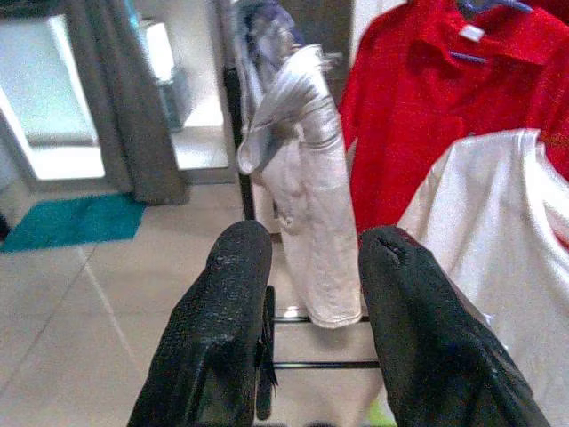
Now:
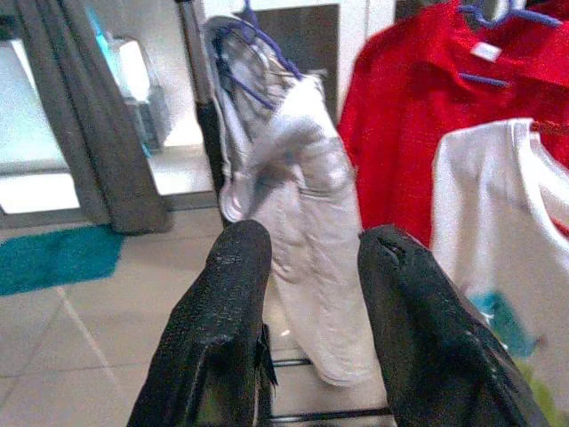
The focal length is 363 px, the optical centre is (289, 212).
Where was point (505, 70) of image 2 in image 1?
[487, 49]
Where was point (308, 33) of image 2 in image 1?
[323, 17]
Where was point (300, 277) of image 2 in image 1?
[298, 226]
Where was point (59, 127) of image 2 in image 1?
[91, 98]
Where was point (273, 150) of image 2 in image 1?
[279, 108]
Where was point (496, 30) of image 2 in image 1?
[481, 15]
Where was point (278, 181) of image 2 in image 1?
[284, 138]
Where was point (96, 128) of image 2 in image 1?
[125, 100]
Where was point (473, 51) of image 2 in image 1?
[461, 32]
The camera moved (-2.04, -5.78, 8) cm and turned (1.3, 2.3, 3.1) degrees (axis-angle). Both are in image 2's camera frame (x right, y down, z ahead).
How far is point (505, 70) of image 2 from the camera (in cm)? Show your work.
Same point in image 1: (487, 49)
Lens distortion: small
With the camera's turn undone = (487, 49) rotated by (-1.3, -2.3, -3.1) degrees = (458, 52)
Shift in x = 458 - 505 = -47 px
Pixels from centre = 458 - 289 = 169 px
Depth = (focal length · move right - pixels from centre · move ahead) / shift = (363 · (-2.04) - 169 · 8) / (-47) = (-740.52 - 1352) / (-47) = -2092.52 / (-47) = 44.5 cm
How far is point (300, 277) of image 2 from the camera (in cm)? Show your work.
Same point in image 1: (298, 226)
Lens distortion: small
With the camera's turn undone = (298, 226) rotated by (-1.3, -2.3, -3.1) degrees = (284, 234)
Shift in y = 234 - 277 = -43 px
Pixels from centre = 234 - 212 = 22 px
Depth = (focal length · move down - pixels from centre · move ahead) / shift = (363 · (-5.78) - 22 · 8) / (-43) = (-2098.14 - 176) / (-43) = -2274.14 / (-43) = 52.9 cm
